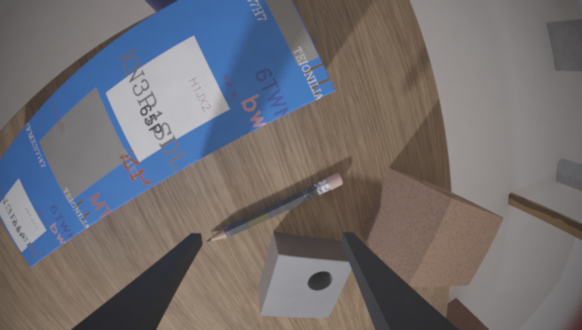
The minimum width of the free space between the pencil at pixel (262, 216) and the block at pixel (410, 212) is 3.8 centimetres.
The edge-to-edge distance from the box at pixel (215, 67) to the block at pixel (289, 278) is 8.1 centimetres.
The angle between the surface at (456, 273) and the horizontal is 0 degrees.
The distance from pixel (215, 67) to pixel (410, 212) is 14.7 centimetres.
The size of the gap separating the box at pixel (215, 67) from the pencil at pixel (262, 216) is 5.7 centimetres.
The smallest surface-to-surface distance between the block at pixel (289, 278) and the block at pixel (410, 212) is 1.9 centimetres.
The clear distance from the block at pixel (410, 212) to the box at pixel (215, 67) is 8.8 centimetres.
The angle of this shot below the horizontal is 73 degrees.
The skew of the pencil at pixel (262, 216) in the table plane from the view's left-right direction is 24 degrees.
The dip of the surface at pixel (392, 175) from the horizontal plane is 90 degrees.
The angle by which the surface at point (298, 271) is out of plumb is 90 degrees.
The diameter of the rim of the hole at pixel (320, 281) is 1.9 centimetres.
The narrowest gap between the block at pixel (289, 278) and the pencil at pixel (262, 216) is 1.3 centimetres.
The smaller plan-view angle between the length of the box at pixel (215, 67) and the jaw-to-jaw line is 25 degrees.
